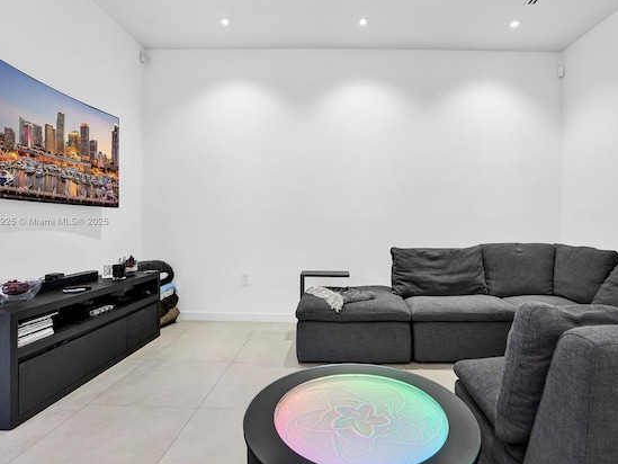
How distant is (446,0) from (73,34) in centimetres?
323

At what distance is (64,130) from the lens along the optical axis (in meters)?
2.82

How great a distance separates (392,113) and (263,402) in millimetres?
3443

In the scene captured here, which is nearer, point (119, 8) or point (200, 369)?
point (200, 369)

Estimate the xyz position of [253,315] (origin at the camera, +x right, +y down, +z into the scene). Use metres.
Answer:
(-0.62, 0.95, 4.03)

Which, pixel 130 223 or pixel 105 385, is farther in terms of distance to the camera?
pixel 130 223

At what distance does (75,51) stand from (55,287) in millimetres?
1993

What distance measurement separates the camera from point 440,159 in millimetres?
3890

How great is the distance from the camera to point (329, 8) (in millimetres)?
3149

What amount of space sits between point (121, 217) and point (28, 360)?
72.5 inches

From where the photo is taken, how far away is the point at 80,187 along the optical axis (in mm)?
3010

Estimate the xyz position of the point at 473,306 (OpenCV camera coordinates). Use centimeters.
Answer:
(137, 62, 286)

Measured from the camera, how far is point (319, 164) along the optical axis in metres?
3.96

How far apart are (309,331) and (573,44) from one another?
412cm

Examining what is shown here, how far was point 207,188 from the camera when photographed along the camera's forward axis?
4.05 metres

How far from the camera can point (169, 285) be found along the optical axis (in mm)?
3954

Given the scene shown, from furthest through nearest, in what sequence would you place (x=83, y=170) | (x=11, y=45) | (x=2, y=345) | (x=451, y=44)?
(x=451, y=44)
(x=83, y=170)
(x=11, y=45)
(x=2, y=345)

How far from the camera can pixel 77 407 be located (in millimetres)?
2254

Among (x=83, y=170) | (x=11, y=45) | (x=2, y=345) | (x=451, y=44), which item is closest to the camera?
(x=2, y=345)

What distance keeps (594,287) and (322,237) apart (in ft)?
8.31

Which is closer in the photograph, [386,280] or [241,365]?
[241,365]

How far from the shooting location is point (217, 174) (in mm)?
4036

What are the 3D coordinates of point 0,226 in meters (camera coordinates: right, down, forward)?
(-2.02, -0.04, 2.38)
